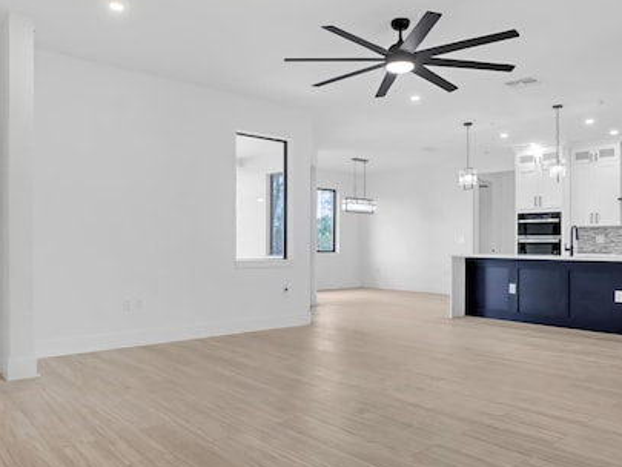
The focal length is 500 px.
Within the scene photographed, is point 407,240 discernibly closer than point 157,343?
No

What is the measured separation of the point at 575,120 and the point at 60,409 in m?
7.74

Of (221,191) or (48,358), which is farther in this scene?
(221,191)

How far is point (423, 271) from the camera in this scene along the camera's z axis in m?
12.2

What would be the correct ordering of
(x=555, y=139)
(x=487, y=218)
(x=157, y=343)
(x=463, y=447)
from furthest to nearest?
(x=487, y=218)
(x=555, y=139)
(x=157, y=343)
(x=463, y=447)

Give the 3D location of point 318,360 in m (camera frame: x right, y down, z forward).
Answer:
(0.07, 1.22, 4.83)

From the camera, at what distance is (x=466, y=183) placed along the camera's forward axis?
798 cm

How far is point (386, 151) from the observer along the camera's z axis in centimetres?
1048

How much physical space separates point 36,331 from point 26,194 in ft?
4.66

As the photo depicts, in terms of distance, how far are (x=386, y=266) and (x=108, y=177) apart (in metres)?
8.84

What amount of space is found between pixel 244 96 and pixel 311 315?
11.1 ft

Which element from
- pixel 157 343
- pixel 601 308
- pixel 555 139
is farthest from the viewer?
pixel 555 139

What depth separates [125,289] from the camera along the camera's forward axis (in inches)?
211

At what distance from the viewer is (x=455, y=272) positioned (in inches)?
312

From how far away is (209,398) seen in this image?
3.59 meters

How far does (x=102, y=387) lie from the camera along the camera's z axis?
150 inches

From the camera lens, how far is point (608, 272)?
21.2 feet

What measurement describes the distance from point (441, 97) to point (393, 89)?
28.5 inches

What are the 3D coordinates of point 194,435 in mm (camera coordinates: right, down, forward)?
(-681, 1175, 2888)

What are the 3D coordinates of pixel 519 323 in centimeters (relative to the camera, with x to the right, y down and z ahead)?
(297, 128, 725)

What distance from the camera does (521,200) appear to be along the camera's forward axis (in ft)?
32.4

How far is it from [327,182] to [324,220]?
3.20 feet

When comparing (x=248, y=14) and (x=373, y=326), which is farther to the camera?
(x=373, y=326)
